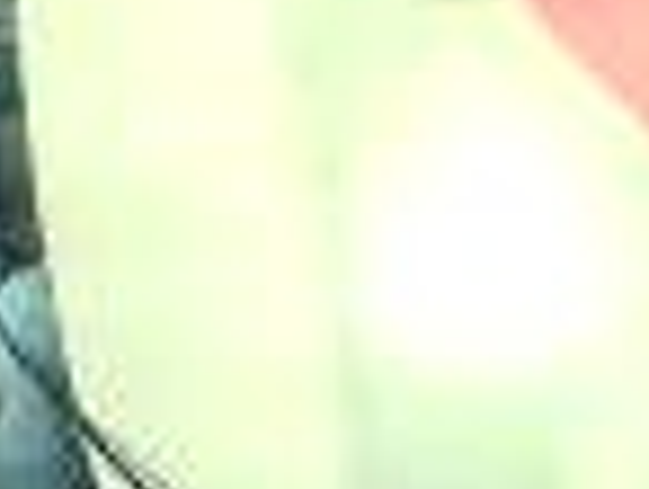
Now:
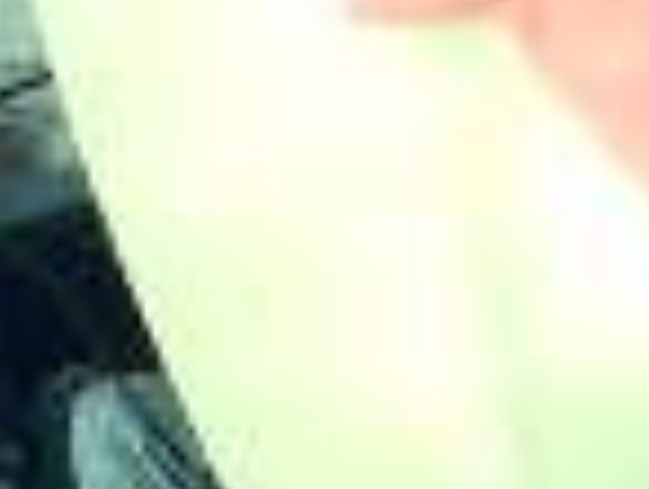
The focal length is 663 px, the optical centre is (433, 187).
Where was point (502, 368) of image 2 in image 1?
[408, 317]
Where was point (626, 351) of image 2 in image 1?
[516, 315]
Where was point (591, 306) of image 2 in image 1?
[497, 276]
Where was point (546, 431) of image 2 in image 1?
[433, 374]
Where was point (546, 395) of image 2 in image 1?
[441, 344]
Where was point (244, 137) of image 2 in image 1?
[218, 80]
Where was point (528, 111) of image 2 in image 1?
[488, 119]
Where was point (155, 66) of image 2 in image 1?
out of view
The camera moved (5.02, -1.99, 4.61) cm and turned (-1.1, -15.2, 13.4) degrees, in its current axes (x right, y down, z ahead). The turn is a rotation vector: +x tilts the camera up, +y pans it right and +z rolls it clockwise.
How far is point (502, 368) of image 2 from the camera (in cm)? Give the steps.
Match in image 1: (408, 317)
Lens distortion: small
With the camera's turn undone = (408, 317) rotated by (1.1, 15.2, -13.4) degrees = (615, 289)
Shift in x = 615 - 502 = 113 px
Pixels from centre = 615 - 433 = 182 px
Depth = (focal length * move right - pixels from centre * move ahead) / shift = (663 * 5.02 - 182 * 4.61) / 113 = (3328.26 - 839.02) / 113 = 2489.24 / 113 = 22.0 cm
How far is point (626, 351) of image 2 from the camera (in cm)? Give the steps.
Match in image 1: (516, 315)
Lens distortion: too large to triangulate
Depth by eye ~ 19.1 cm
